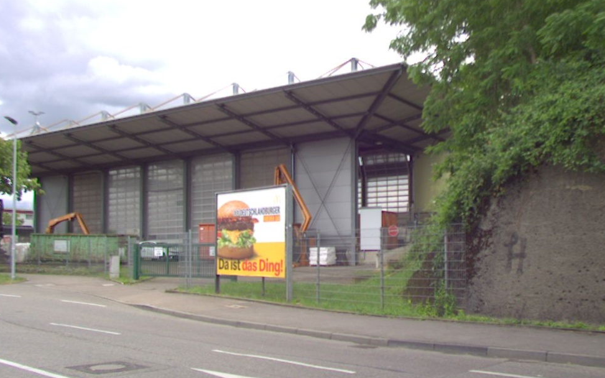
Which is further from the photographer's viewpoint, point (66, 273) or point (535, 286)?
point (66, 273)

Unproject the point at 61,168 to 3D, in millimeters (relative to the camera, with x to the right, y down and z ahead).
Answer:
(-20379, -1624, 54550)

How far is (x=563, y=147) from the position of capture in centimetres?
1180

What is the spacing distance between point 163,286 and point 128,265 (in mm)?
11846

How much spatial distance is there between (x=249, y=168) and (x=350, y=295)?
27.6 m

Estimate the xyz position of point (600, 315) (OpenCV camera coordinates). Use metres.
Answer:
(5.45, 2.23, 10.88)

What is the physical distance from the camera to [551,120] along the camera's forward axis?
39.5 ft

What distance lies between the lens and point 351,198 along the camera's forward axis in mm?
38449

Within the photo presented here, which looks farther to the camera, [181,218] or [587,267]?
[181,218]

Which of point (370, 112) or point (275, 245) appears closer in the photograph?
point (275, 245)

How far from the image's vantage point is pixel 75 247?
38518mm

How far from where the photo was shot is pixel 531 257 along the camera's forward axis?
12052mm

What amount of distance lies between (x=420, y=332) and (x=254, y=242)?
8.62m

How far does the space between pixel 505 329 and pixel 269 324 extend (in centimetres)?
512

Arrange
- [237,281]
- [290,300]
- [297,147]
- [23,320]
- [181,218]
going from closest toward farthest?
[23,320], [290,300], [237,281], [297,147], [181,218]

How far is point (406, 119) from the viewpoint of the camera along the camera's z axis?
37.7m

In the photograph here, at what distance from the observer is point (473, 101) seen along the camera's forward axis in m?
15.5

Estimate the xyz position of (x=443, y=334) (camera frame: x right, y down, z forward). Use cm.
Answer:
(250, 249, 1066)

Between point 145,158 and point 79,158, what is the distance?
7080 millimetres

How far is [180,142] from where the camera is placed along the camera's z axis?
45.0 metres

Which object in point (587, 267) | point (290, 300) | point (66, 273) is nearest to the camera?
point (587, 267)

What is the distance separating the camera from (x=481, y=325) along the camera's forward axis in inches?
451

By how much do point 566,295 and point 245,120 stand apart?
28.8 metres
